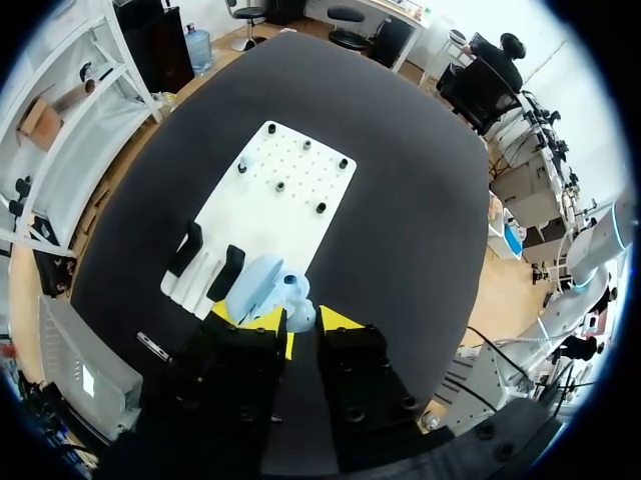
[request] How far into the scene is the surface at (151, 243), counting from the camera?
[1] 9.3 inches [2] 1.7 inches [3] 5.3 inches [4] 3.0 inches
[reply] 1
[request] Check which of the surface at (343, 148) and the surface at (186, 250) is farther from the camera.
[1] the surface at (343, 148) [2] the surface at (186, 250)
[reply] 1
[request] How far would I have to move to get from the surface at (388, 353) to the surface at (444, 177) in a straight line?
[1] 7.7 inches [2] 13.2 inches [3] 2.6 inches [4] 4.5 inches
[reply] 2
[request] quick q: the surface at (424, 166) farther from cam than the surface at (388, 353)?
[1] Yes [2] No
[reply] 1
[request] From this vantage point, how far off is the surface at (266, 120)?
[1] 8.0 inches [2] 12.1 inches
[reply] 2
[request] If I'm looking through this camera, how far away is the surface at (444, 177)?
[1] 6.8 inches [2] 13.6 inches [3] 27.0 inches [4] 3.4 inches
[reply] 2
